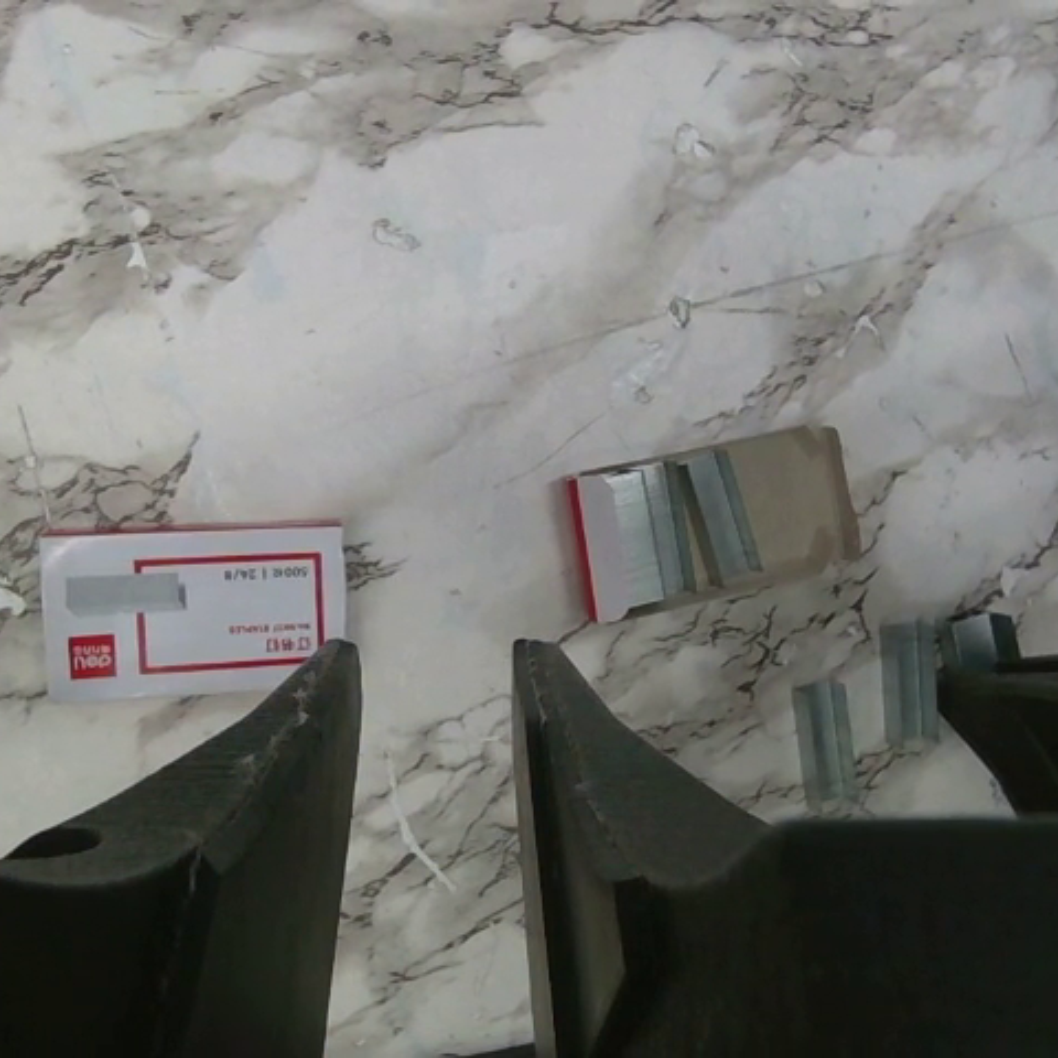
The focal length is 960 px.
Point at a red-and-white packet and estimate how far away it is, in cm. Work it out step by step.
Pixel: (188, 611)
Edges: (43, 616), (347, 605)
Span in pixels = sqrt((347 - 43)^2 + (616 - 605)^2) = 304 px
Real span: about 6.8 cm
Depth = focal length * real span / span in pixels = 960 * 6.8 / 304 = 21.5 cm
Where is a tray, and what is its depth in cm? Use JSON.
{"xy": [803, 497], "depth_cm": 25.9}
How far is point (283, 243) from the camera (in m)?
0.233
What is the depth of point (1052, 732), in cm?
23.4
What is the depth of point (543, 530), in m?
0.253
